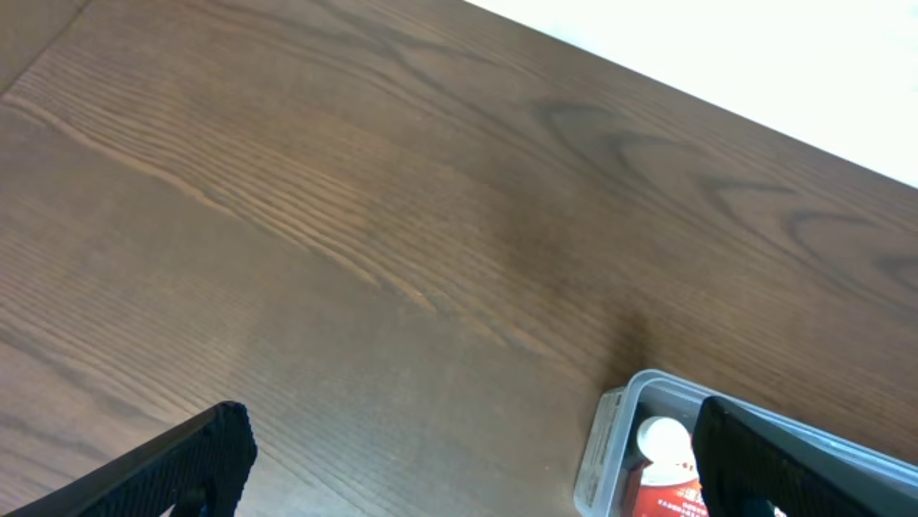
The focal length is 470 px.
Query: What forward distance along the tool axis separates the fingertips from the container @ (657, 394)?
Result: 19.9cm
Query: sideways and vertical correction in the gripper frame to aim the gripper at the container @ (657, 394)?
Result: right: 14.7cm, down: 17.3cm
